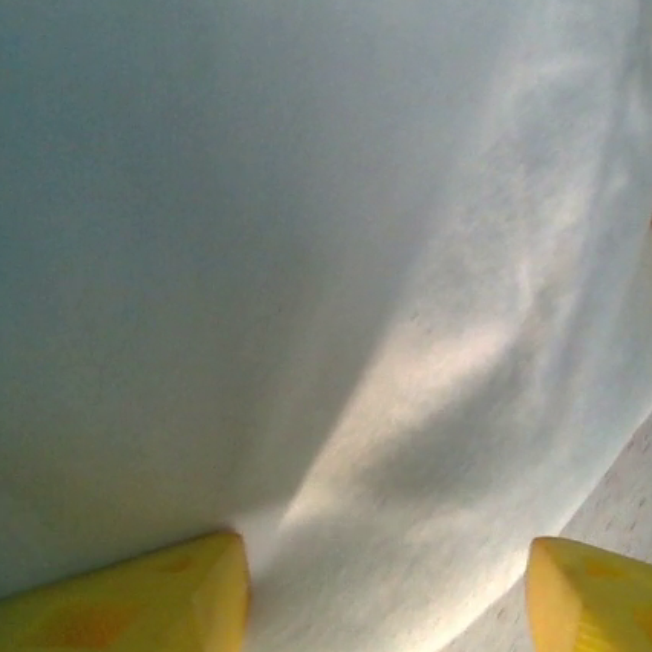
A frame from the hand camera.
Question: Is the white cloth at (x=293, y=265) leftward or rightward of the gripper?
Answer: left

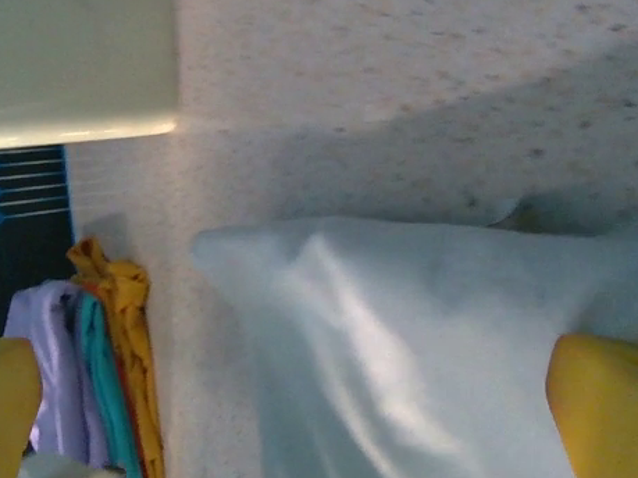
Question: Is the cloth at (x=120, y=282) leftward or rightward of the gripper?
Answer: left

